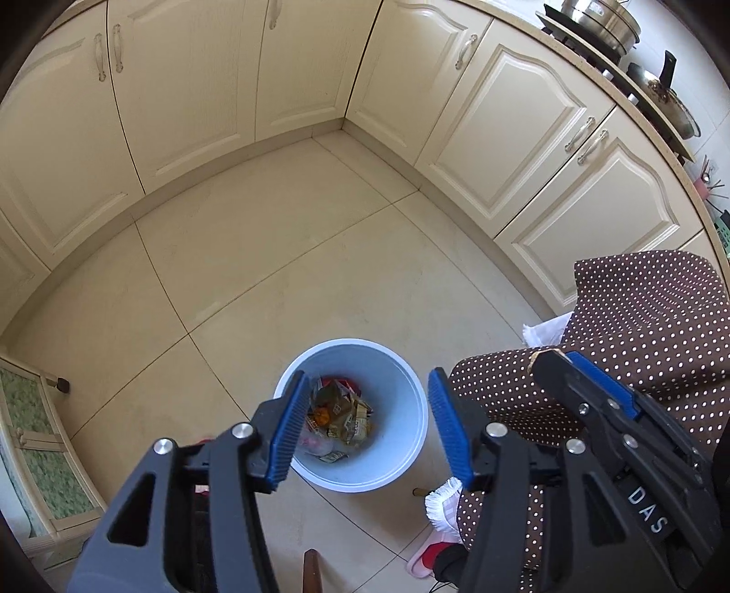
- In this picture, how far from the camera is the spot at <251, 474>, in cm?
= 6.1
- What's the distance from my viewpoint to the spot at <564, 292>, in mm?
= 801
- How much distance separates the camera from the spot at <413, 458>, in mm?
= 387
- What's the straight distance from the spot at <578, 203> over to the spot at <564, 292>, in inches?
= 12.8
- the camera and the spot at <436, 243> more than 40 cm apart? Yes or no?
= Yes
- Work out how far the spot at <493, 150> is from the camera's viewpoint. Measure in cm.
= 71.2
